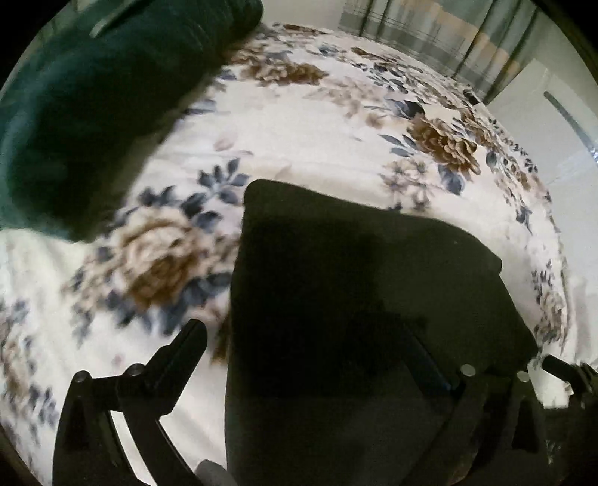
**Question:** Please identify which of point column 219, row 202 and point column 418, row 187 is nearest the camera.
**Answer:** point column 219, row 202

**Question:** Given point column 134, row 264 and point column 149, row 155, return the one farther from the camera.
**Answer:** point column 149, row 155

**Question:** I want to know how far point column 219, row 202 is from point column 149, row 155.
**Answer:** 12.3 cm

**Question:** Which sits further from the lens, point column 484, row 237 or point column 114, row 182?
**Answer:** point column 484, row 237

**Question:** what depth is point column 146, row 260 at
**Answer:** 16.8 cm

